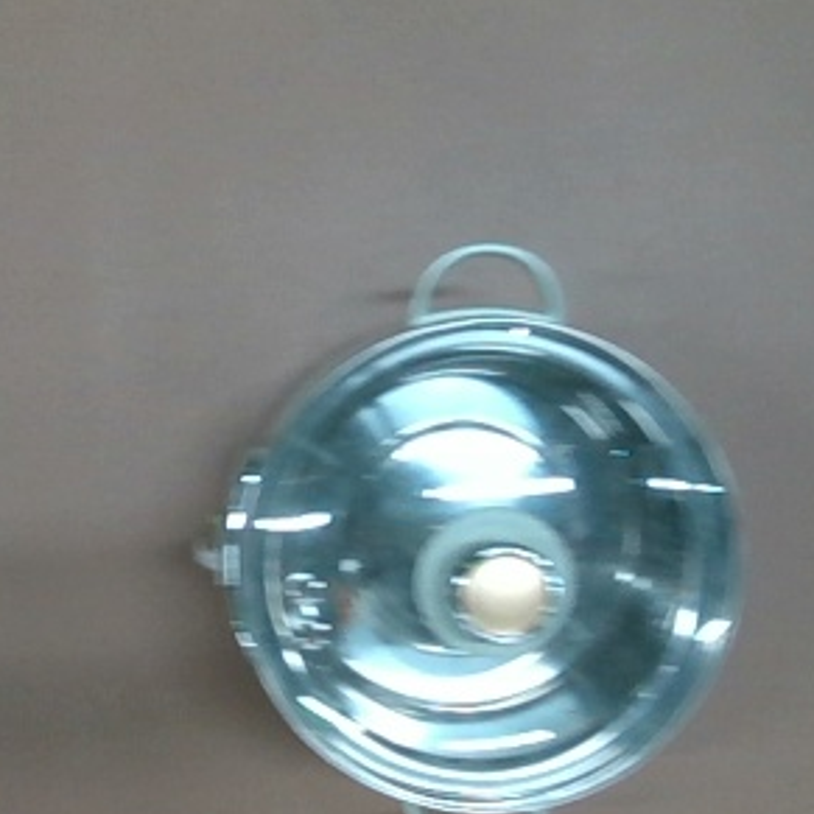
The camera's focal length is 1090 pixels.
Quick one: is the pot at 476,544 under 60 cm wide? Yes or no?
yes
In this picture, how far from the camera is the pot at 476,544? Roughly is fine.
48 cm
